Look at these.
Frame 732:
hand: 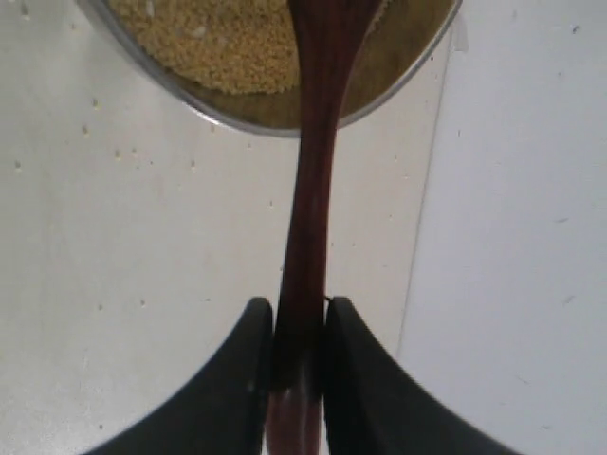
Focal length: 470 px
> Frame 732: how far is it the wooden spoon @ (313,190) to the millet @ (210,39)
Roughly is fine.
About 0.06 metres
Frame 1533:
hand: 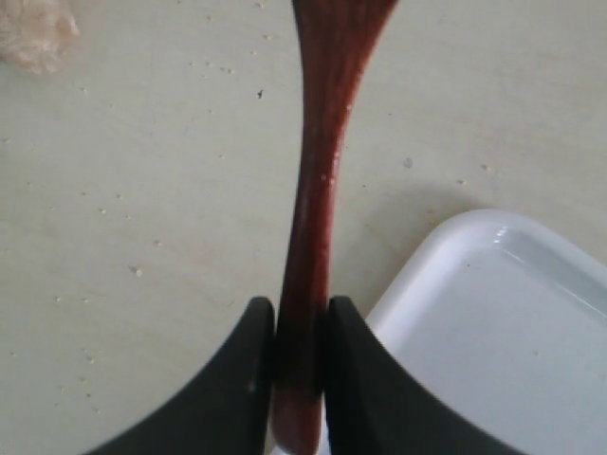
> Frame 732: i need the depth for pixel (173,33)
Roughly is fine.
About 0.12 metres
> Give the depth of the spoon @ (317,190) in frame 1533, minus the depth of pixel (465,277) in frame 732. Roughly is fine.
-0.22 metres
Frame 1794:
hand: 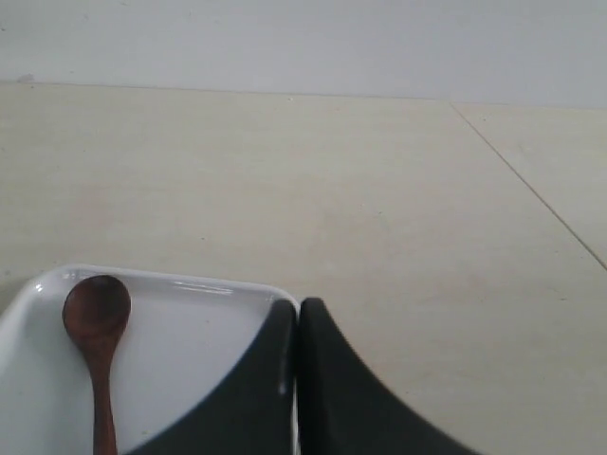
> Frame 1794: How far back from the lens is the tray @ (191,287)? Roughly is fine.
About 0.35 metres
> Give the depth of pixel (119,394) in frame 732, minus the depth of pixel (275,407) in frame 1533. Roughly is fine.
0.12 metres
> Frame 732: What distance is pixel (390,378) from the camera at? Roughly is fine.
About 0.08 metres
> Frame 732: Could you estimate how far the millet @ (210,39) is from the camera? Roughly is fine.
About 0.13 metres
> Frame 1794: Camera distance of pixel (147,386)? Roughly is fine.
About 0.29 metres
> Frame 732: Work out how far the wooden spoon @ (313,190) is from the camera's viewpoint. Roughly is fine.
About 0.10 metres
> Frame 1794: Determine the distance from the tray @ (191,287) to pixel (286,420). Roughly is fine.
About 0.30 metres
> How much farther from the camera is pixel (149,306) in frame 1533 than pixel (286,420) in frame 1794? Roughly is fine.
0.16 metres
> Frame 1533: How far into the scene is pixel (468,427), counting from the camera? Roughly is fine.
About 0.07 metres
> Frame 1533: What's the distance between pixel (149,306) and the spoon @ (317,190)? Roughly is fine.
About 0.16 metres
